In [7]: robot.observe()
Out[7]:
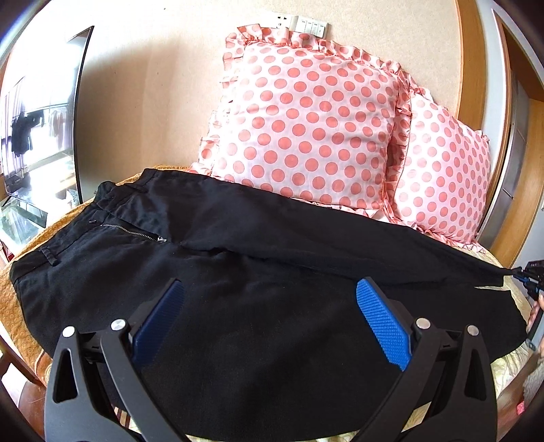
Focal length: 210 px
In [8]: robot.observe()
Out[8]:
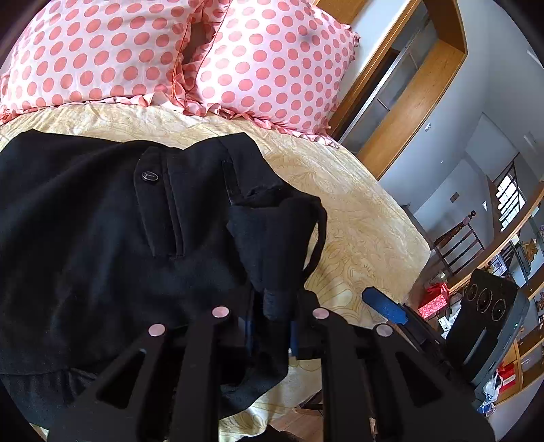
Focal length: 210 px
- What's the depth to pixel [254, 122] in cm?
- 43.6 cm
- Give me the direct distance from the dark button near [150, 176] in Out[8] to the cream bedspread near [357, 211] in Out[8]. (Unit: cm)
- 34.3 cm
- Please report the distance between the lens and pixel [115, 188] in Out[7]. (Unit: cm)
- 29.5 cm
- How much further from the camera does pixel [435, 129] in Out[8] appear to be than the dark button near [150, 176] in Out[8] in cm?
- 125.6 cm
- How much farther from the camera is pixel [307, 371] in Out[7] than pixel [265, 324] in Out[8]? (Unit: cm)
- 5.7 cm
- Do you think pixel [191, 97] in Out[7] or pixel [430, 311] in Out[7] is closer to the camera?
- pixel [430, 311] in Out[7]
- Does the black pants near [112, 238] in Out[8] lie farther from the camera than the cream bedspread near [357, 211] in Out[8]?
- no
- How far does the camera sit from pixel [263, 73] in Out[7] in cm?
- 40.1 cm
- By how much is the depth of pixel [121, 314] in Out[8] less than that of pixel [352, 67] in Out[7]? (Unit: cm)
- 30.3 cm
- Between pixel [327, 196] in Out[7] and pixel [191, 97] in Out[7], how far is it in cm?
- 48.3 cm
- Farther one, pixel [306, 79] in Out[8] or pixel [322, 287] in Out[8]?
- pixel [306, 79] in Out[8]
